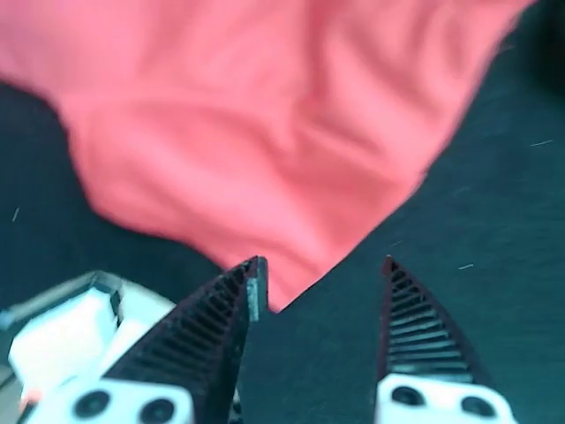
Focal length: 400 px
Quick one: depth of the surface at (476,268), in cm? 19.0
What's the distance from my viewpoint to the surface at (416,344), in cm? 9.1
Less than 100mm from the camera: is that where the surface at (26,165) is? nope
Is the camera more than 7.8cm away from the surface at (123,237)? yep
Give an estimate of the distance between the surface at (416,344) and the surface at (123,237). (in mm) 147
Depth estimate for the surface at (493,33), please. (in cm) 14.2
